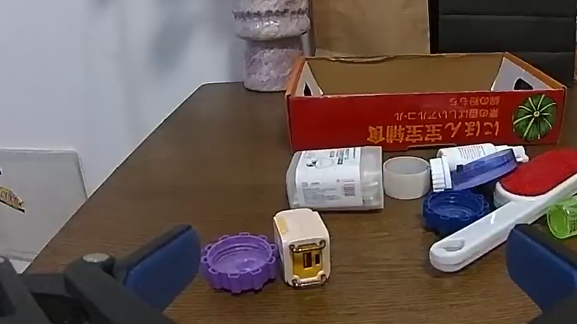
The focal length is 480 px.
Is the red cardboard box or is the white bottle the farther one from the camera? the red cardboard box
Next: the white cap or the purple lid at (239,263), which is closer to the camera? the purple lid
Report the depth value at the blue lid at (454,210). 0.394m
Can you see whether the cream charger or the red lint brush is farther from the camera? the red lint brush
What would you say the width of the cream charger is? 0.035m
